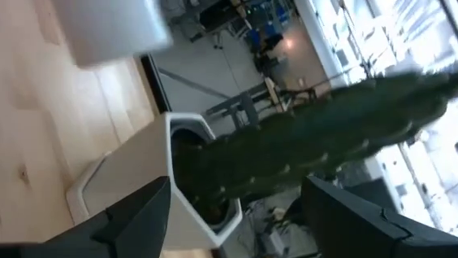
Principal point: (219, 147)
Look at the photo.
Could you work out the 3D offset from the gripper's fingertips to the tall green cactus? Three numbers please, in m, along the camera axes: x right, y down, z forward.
[0.109, -0.043, 0.095]
